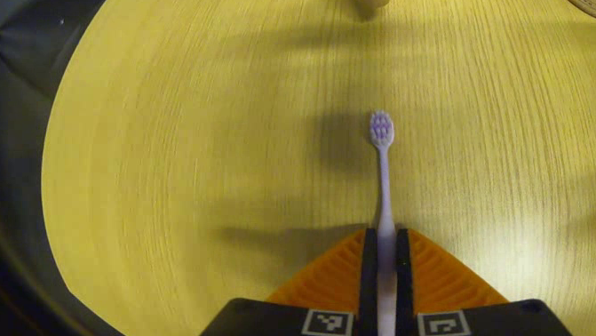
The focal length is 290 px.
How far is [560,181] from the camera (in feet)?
0.380

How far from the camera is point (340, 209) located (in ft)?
0.519

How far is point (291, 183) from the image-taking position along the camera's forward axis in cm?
17.0

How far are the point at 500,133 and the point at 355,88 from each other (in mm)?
96

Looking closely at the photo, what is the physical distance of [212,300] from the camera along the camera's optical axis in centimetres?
17.5

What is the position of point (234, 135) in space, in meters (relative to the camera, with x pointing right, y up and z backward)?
(-0.044, 0.023, -0.188)

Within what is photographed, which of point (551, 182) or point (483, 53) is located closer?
point (551, 182)

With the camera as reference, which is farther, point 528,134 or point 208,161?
point 208,161

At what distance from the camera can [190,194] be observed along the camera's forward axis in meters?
0.192

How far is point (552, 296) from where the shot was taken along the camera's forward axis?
10.7cm

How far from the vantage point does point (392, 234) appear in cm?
14.1

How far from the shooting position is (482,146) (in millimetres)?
137

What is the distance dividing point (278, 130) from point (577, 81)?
0.699ft

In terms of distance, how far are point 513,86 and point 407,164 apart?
92mm

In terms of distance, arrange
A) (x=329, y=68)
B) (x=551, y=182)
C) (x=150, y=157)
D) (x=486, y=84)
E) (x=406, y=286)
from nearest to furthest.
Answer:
(x=406, y=286) < (x=551, y=182) < (x=486, y=84) < (x=329, y=68) < (x=150, y=157)

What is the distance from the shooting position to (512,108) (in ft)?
0.435

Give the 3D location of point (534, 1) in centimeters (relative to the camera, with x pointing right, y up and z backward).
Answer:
(18.3, 15.0, -13.0)

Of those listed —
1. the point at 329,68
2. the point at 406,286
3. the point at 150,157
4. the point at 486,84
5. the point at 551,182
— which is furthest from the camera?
the point at 150,157

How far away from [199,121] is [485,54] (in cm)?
20.9

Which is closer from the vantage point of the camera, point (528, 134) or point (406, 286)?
point (406, 286)

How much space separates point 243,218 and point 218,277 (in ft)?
0.177

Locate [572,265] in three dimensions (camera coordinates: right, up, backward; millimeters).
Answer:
(154, -84, -105)

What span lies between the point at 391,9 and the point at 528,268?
0.731 ft
